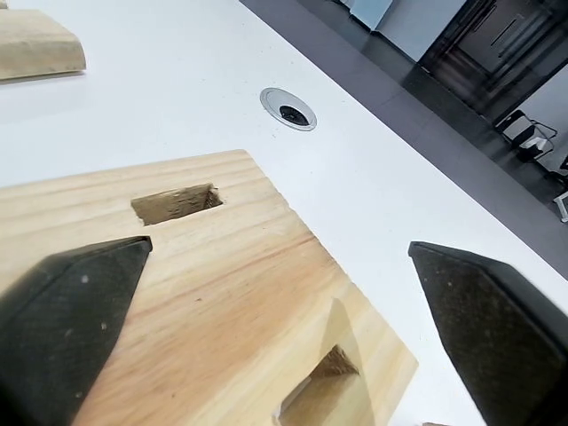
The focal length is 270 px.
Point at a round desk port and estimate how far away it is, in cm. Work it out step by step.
Position in the image: (286, 108)
Edge pixels: (261, 93), (315, 124)
Apparent size = √((315 - 261)² + (124 - 93)²) = 62 px
Physical size ≈ 5.4 cm
Distance = focal length × physical size / apparent size = 270 × 5.4 / 62 = 23.5 cm
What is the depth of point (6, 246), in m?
0.078
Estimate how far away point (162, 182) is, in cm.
11.1
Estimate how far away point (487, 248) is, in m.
0.258
